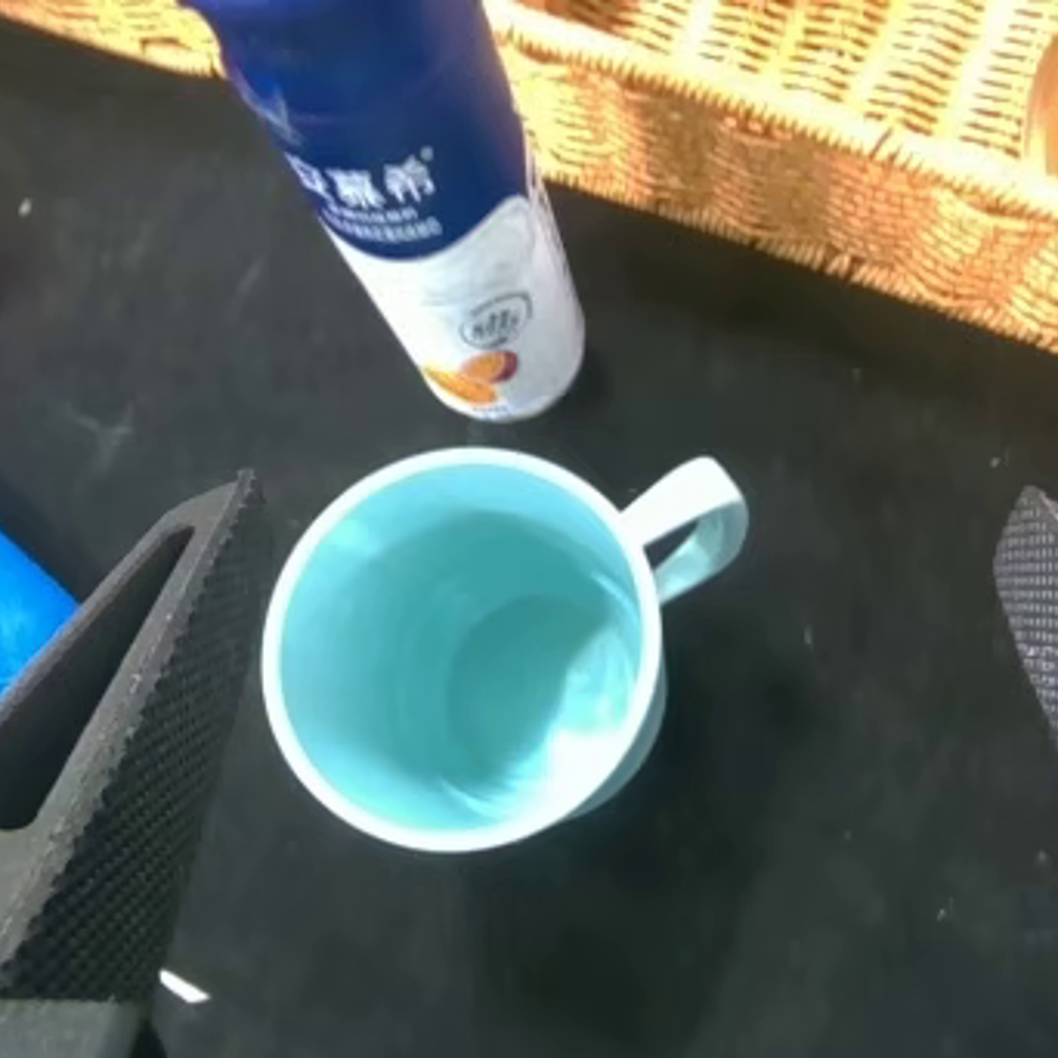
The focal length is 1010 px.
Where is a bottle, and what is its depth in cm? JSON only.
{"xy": [369, 75], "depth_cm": 15.8}
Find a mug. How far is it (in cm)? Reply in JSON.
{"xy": [465, 682], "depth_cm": 28.4}
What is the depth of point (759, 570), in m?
0.285
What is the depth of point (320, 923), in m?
0.280
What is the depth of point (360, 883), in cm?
28.1
